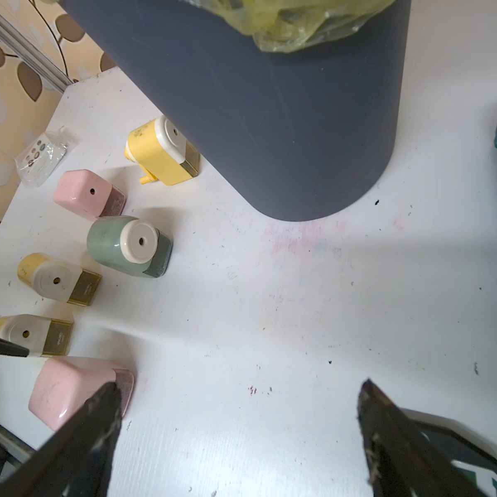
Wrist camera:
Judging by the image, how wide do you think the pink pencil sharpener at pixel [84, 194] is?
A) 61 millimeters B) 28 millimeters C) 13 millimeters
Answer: A
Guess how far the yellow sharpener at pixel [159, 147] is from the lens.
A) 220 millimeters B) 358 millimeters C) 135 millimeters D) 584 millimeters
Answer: B
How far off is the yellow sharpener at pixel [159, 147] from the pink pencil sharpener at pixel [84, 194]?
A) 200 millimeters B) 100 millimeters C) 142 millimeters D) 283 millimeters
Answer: C
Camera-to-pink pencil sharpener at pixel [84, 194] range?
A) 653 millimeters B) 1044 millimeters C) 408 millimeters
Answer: C
